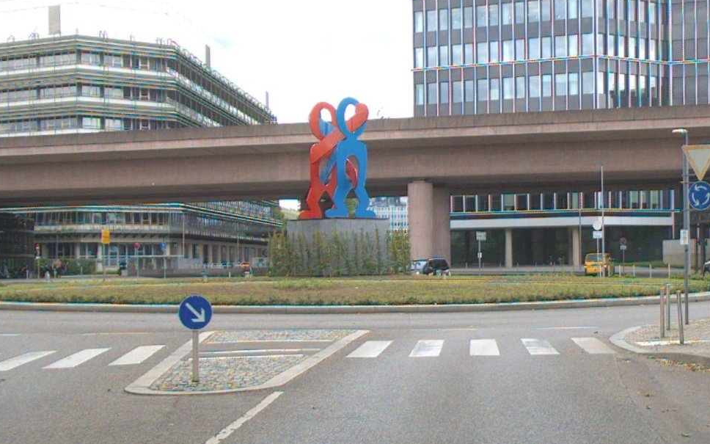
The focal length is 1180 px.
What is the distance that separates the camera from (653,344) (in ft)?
67.8

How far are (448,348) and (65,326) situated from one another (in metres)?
13.5

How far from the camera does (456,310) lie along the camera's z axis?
112 feet

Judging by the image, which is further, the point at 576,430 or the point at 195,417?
the point at 195,417

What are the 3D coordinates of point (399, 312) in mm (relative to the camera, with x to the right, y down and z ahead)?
(1275, 2453, 33765)

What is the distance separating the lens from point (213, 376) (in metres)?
15.6

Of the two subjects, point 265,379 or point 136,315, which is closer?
point 265,379

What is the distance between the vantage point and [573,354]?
1900 centimetres

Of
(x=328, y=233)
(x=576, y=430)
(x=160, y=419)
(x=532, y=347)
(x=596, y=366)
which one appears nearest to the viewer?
(x=576, y=430)

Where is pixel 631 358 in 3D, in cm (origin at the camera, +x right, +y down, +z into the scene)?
(434, 204, 1829)

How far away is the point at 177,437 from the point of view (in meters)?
10.5

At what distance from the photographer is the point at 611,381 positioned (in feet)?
48.6

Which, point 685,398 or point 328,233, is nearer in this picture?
point 685,398

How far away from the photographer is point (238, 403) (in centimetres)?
1302

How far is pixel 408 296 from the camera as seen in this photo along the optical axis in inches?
1463

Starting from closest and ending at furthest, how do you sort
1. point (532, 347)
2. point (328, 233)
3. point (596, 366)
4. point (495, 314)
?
1. point (596, 366)
2. point (532, 347)
3. point (495, 314)
4. point (328, 233)

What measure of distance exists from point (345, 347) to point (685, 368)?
6675 millimetres

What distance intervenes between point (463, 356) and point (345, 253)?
3094 centimetres

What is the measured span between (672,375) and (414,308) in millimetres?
18517

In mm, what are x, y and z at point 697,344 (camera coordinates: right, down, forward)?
(5910, 2012, 19969)

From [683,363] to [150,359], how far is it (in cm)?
853

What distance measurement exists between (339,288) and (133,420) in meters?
28.2

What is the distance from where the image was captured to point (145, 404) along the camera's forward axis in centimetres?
1323
